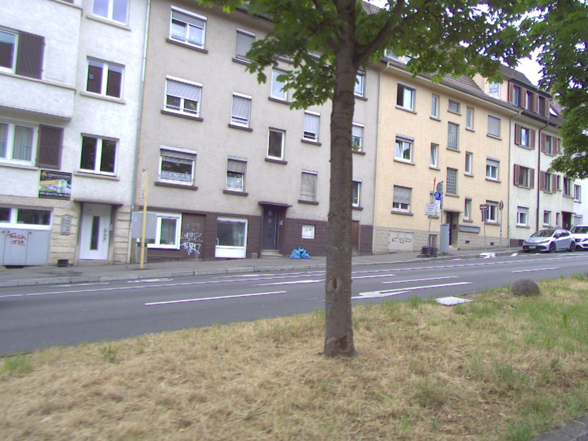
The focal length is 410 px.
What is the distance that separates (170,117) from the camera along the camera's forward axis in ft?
57.6

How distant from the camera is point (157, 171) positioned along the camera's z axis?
17460mm

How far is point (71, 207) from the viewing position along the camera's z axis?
15.6 meters

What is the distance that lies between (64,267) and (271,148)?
11948 mm

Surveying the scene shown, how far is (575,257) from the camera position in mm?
18944

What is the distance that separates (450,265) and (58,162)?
14966mm

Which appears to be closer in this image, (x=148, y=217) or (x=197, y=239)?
(x=148, y=217)

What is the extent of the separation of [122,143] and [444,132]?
1972 centimetres

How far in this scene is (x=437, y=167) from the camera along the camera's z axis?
2624 cm

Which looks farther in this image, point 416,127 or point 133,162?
point 416,127

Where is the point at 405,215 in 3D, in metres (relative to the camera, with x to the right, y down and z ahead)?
(6.76, -0.28, 24.73)

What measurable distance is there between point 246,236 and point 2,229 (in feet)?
40.9

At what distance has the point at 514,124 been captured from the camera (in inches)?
1206

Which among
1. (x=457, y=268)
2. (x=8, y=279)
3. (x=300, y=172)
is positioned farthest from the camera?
(x=300, y=172)

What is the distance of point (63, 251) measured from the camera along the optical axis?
50.9 ft

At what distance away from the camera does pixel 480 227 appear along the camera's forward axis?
93.3ft

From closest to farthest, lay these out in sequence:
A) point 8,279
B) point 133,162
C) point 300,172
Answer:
1. point 8,279
2. point 133,162
3. point 300,172

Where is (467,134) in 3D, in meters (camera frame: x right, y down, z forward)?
(11.97, -5.66, 27.92)

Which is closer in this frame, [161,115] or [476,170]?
[161,115]

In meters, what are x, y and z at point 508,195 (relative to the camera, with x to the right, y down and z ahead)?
(16.07, -1.81, 30.35)

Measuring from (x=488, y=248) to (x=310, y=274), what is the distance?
60.1 ft

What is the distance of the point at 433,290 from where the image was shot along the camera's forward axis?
7.84 meters

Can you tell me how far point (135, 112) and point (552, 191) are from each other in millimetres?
32461
